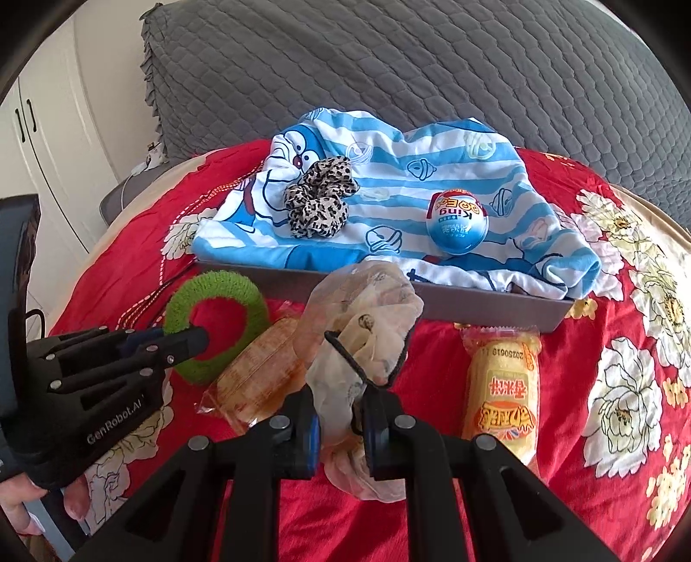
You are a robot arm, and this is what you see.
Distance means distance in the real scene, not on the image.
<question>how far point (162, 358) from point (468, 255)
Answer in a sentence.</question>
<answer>The actual distance between point (162, 358) and point (468, 255) is close to 23.4 cm.</answer>
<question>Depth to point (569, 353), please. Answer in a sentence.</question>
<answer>Seen from the camera, point (569, 353) lies at a depth of 13.4 cm.</answer>
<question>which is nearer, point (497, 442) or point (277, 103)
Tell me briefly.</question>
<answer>Depth-wise, of point (497, 442) and point (277, 103), the nearer is point (497, 442).</answer>
